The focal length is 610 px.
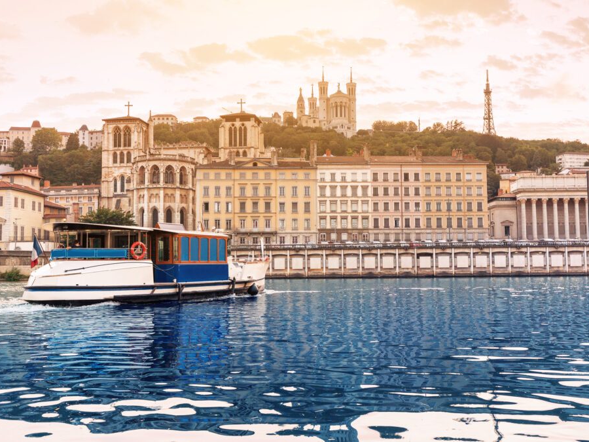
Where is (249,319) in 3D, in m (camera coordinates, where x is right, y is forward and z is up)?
(-1.92, 26.30, -4.25)

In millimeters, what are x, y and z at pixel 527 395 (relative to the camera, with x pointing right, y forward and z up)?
(4264, 11101, -3192)

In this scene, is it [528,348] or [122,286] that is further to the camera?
[122,286]

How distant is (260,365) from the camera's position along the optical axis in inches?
579

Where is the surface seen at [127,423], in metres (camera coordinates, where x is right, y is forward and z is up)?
(-2.57, 9.47, -3.13)

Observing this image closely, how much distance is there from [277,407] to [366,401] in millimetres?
1597

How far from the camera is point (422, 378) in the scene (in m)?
12.7

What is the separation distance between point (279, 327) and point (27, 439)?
15.0 metres

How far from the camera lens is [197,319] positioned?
86.5ft

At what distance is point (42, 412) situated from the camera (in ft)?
33.6

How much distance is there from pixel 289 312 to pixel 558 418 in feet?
68.5

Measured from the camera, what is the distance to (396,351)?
1661 centimetres

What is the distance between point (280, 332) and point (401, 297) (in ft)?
68.4

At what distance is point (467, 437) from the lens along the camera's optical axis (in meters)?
8.42

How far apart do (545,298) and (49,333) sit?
97.4 ft

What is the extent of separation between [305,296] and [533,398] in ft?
108

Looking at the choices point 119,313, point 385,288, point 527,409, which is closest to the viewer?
point 527,409

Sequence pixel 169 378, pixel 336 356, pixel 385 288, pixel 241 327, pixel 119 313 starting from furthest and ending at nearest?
pixel 385 288
pixel 119 313
pixel 241 327
pixel 336 356
pixel 169 378

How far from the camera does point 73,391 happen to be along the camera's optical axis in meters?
12.0

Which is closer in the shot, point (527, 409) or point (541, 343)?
point (527, 409)

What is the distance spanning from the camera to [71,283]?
30.8 metres

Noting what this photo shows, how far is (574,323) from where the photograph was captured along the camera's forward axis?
2323 cm

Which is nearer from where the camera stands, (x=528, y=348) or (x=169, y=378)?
(x=169, y=378)
